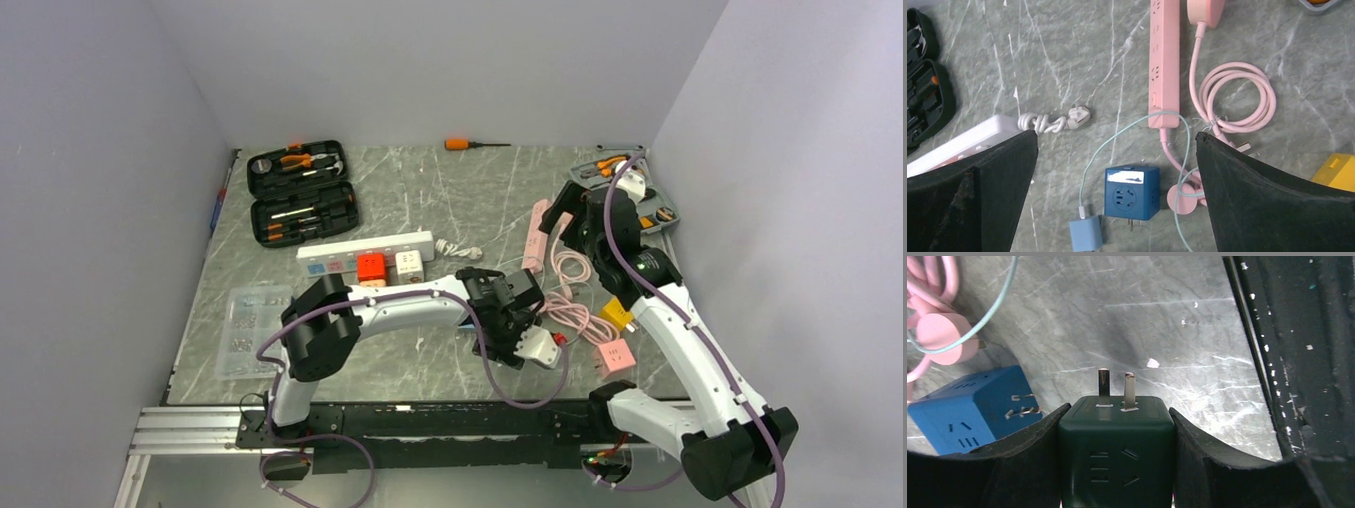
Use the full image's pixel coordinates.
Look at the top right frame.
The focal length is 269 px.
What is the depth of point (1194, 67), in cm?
33.9
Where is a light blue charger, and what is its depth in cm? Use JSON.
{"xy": [1085, 235], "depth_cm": 37.8}
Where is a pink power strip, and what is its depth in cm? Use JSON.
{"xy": [1164, 48], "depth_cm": 35.1}
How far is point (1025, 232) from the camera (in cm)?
44.8
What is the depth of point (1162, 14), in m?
0.361
